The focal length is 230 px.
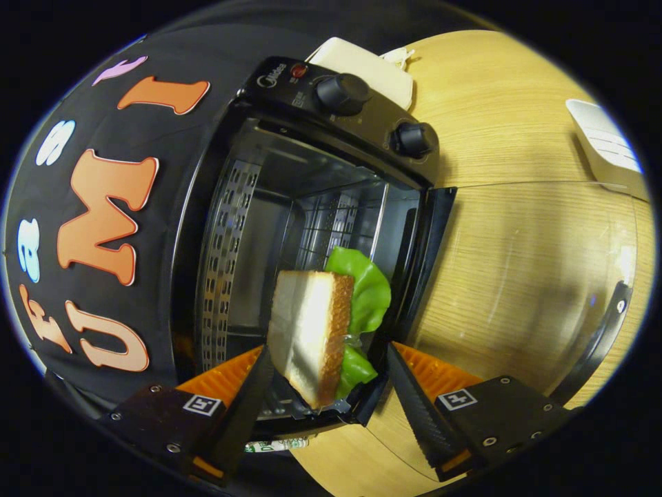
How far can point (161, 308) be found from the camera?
17.87 inches

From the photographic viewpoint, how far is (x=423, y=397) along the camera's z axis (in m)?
0.072

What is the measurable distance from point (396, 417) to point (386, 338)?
11.5 centimetres

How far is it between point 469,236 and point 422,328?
0.104 m

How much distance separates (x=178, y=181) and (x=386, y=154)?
0.514 m

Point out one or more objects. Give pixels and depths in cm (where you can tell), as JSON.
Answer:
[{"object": "glass door", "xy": [532, 276]}, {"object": "toaster oven", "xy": [263, 228], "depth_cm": 32.0}, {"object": "wooden counter", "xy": [497, 103]}, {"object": "door handle", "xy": [604, 332]}]

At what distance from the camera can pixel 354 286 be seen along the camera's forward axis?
12.9 centimetres

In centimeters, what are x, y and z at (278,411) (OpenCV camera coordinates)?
(-4.5, 16.5, 14.5)

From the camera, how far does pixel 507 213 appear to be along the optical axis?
0.453ft

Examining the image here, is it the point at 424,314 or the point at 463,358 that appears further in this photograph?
the point at 424,314

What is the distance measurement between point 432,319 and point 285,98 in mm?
218

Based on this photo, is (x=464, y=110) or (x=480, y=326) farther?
(x=464, y=110)

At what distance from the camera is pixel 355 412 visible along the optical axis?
0.161 metres

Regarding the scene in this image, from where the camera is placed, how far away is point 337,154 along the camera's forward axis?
0.141 meters

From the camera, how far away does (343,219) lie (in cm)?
25.5

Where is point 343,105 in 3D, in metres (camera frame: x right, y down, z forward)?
(0.008, -0.096, 0.106)

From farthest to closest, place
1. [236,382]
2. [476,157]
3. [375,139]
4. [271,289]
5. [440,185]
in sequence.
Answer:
1. [271,289]
2. [440,185]
3. [476,157]
4. [375,139]
5. [236,382]

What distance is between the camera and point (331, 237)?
0.884 feet
